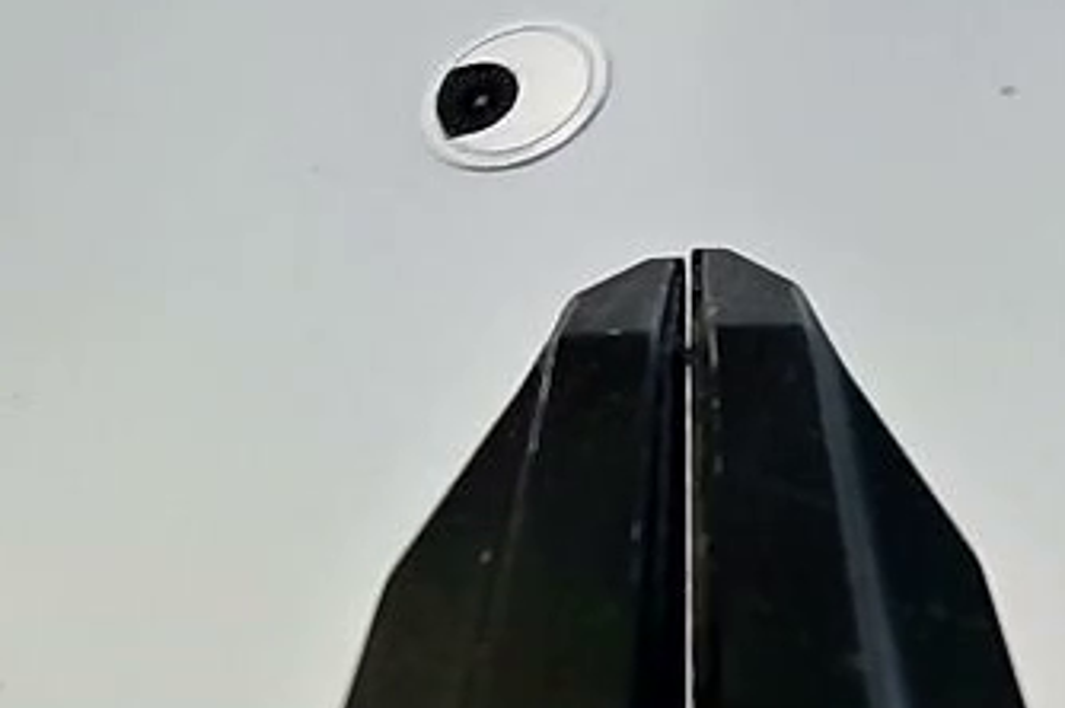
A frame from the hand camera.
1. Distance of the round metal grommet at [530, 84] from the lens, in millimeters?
297 millimeters.
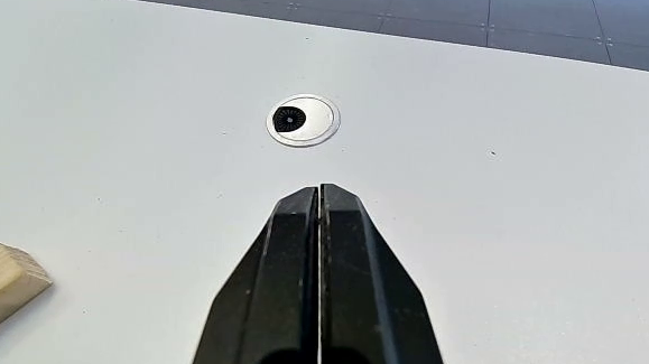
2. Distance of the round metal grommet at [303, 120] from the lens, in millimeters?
277 millimeters.
